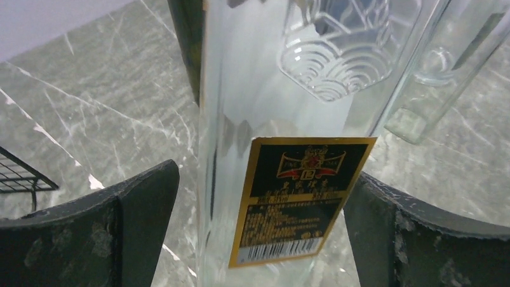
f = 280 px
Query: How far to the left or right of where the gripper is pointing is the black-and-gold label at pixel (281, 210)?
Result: Roughly 1.1cm right for the black-and-gold label at pixel (281, 210).
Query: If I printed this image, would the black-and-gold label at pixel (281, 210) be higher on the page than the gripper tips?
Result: No.
